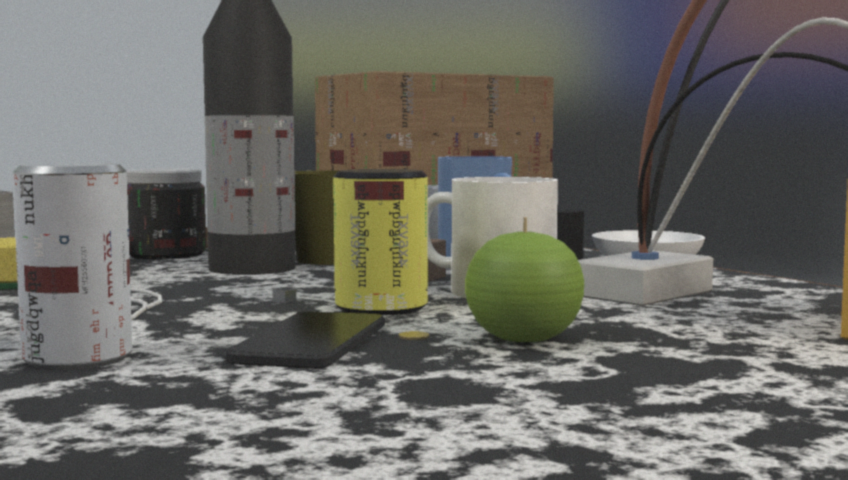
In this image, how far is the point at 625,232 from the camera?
1100 mm

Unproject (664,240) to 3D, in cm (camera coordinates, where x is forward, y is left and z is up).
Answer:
(109.2, -25.7, -0.1)

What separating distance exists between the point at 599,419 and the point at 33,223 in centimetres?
34.5

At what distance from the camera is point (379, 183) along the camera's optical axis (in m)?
0.773

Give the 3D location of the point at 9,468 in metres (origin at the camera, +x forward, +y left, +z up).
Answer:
(0.439, 0.178, -0.098)

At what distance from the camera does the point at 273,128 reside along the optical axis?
99.7 centimetres

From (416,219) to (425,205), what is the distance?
0.018m

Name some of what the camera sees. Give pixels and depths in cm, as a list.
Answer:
- can (72, 264): 60.4 cm
- phone (306, 340): 65.9 cm

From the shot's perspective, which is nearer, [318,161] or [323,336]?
[323,336]

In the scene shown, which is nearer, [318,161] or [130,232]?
[130,232]

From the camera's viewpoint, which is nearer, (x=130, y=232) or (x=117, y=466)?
(x=117, y=466)

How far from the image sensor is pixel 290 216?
102.6 cm

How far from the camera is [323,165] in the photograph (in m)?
3.413

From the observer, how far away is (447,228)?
1.052m

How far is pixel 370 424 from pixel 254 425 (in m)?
0.057

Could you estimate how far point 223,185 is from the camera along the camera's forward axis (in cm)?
99.7

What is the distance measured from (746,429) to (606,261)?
37.7 cm

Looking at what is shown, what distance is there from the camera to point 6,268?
0.912m
